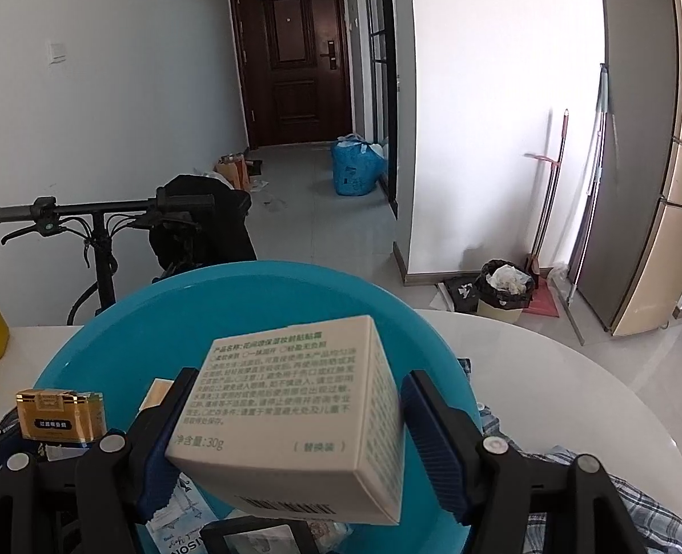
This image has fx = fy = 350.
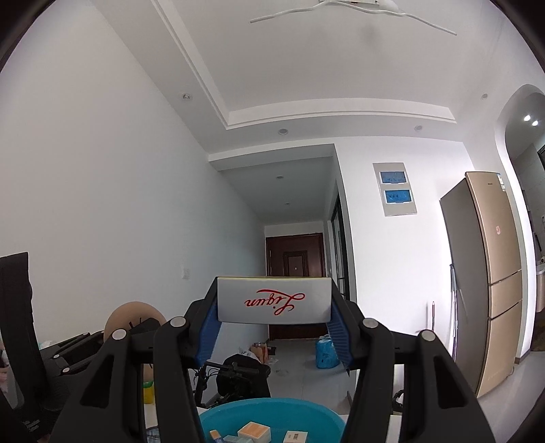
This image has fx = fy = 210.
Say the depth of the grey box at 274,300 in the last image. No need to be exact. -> 0.1m
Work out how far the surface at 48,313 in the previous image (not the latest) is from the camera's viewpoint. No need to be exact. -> 0.8m
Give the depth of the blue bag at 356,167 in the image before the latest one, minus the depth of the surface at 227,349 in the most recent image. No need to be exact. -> 0.5m
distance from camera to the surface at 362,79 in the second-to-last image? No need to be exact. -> 2.8m
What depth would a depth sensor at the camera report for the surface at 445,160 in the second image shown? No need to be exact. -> 1.5m
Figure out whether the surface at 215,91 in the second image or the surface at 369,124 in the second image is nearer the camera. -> the surface at 215,91 in the second image
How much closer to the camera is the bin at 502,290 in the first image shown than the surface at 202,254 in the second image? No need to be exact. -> 0.5m
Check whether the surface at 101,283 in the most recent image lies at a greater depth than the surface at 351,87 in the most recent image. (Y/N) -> N
